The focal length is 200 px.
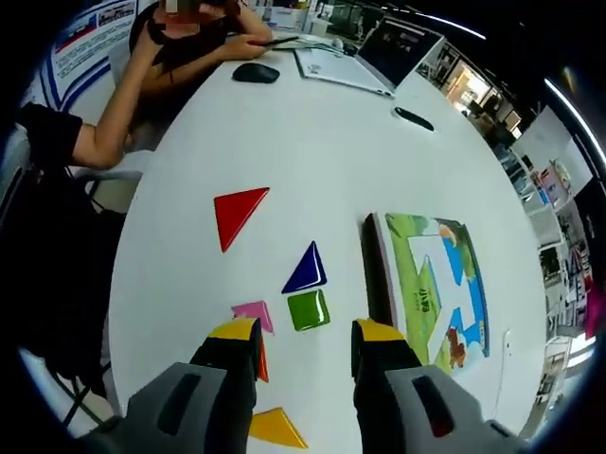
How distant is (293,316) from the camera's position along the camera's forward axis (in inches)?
6.24

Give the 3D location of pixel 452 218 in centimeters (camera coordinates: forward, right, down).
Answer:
(26.2, 23.8, -1.7)

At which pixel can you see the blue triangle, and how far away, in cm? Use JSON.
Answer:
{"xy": [306, 270], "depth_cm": 17.9}

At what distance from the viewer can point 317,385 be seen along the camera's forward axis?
0.133m

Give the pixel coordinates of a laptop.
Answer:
(374,59)

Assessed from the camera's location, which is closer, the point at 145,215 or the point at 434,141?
the point at 145,215

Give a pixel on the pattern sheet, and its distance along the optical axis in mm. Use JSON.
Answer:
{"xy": [431, 284], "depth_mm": 174}

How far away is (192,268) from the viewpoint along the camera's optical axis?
0.157m

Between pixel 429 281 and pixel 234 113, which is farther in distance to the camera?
pixel 234 113

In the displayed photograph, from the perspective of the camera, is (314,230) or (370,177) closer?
(314,230)

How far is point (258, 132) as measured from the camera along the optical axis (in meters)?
0.248

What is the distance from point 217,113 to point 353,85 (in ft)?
1.123

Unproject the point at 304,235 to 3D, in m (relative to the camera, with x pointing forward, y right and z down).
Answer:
(0.194, -0.001, 0.008)

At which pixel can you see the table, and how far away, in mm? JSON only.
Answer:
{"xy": [312, 133], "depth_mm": 269}

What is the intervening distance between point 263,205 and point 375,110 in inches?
13.56

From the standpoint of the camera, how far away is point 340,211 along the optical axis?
0.216 meters

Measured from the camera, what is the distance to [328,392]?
0.430ft

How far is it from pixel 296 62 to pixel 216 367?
2.141 feet

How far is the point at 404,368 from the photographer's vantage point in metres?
0.063

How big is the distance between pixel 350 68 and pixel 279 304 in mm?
658

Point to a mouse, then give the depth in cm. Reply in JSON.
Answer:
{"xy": [257, 73], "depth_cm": 31.2}

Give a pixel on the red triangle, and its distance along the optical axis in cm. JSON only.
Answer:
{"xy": [236, 213], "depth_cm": 18.9}

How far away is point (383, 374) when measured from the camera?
0.062m
